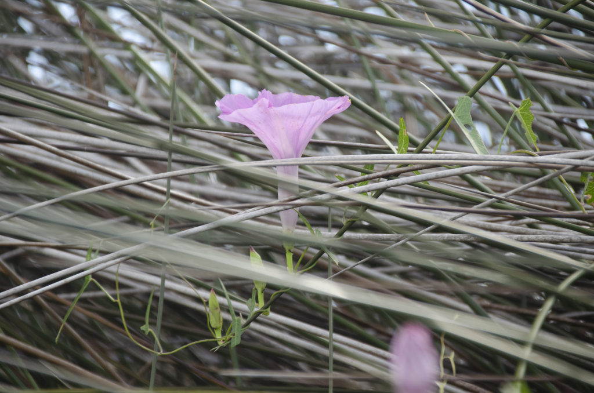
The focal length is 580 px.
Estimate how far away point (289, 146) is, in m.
0.273
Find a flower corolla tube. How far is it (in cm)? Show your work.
Location: (282, 130)
Edge pixels: (270, 92), (293, 229)
Size in pixels = √((293 − 270)² + (229 − 92)²) = 139 px
True size ≈ 6.5 cm
Distance = focal length × true size ÷ size in pixels = 580 × 6.5 ÷ 139 = 27.1 cm
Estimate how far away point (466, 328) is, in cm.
20.7
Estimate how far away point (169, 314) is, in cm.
37.2
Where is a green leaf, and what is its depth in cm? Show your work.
Location: (464, 121)
Edge pixels: (422, 82), (488, 153)
Size in pixels = √((488 − 422)² + (153 − 82)²) = 97 px
True size ≈ 4.3 cm
Distance = focal length × true size ÷ size in pixels = 580 × 4.3 ÷ 97 = 25.7 cm
